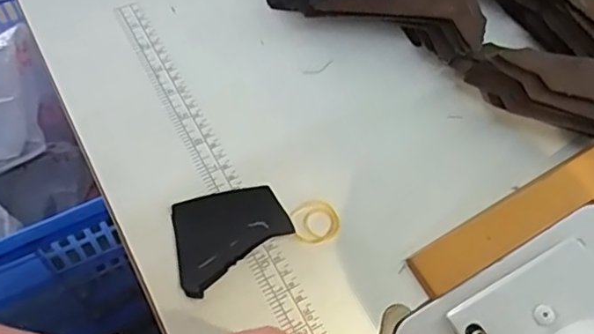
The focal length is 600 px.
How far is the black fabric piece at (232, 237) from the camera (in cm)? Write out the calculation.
Edge pixels: (180, 284), (285, 210)
Physical size ≈ 8.4 cm
Apparent size = sqrt((285 - 180)^2 + (284 - 210)^2) = 128 px
Distance from the camera = focal length * physical size / apparent size = 600 * 8.4 / 128 = 39.4 cm
